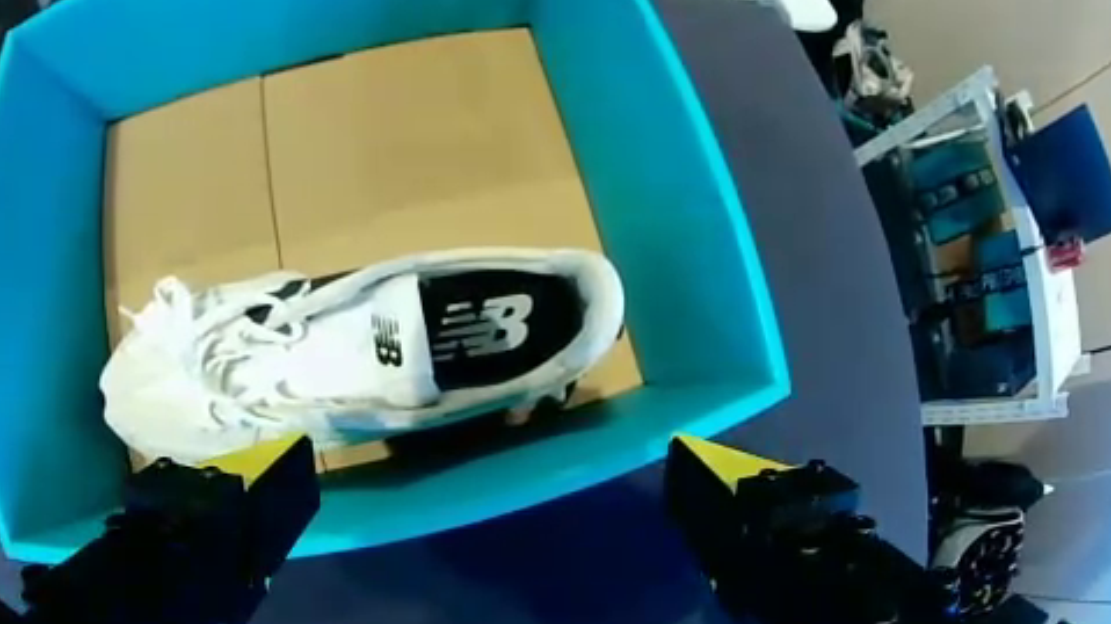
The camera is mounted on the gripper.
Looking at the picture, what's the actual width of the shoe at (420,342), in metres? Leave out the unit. 0.069
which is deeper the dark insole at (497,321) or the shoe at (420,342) dark insole
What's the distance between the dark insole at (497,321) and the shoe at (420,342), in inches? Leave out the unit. 3.1
